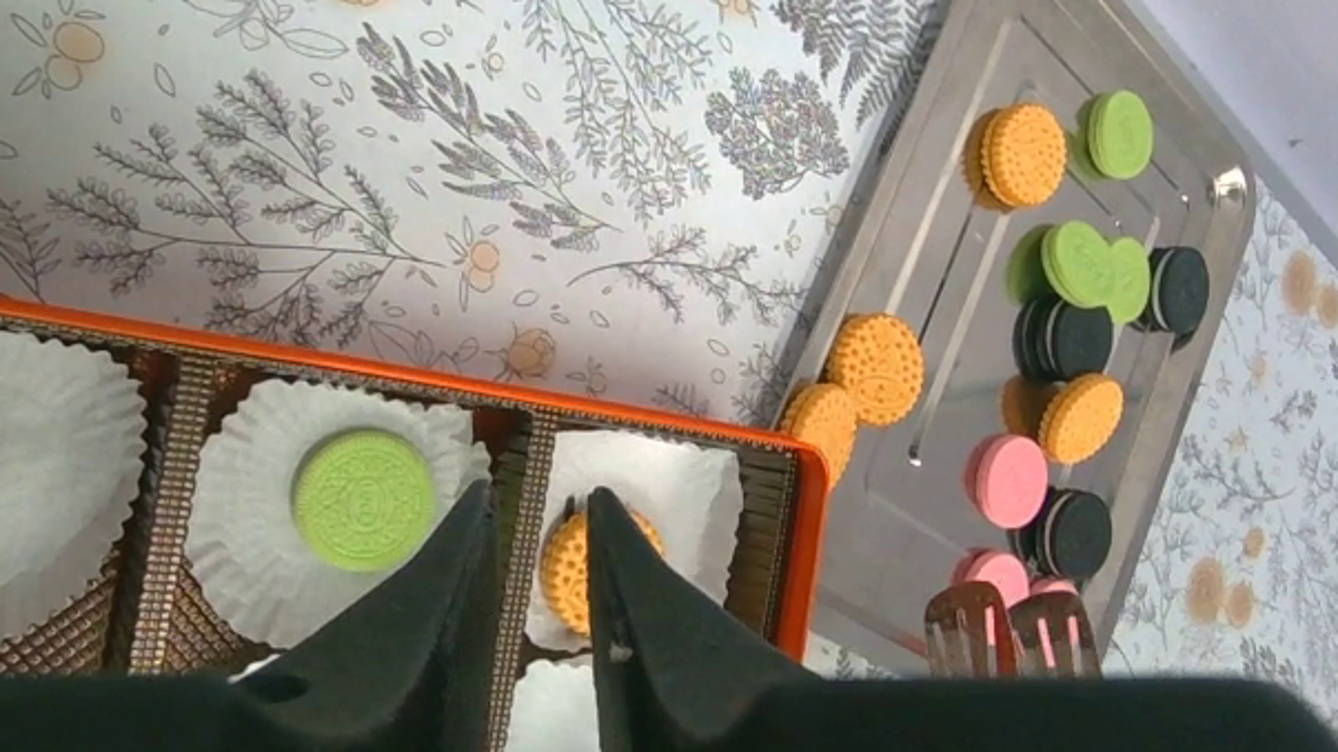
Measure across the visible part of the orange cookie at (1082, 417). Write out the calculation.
Real size ≈ 5.0 cm
Endpoints: (1048, 452), (1117, 383)
Size in the image = sqrt((1117 - 1048)^2 + (452 - 383)^2) = 98 px
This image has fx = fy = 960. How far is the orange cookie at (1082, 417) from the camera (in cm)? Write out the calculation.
Depth = focal length * real size / size in the image = 960 * 5.0 / 98 = 49.0 cm
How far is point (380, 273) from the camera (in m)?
0.32
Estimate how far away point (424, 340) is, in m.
0.33
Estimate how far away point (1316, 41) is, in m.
0.49
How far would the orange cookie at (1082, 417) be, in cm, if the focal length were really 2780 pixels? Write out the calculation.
Depth = focal length * real size / size in the image = 2780 * 5.0 / 98 = 141.8 cm
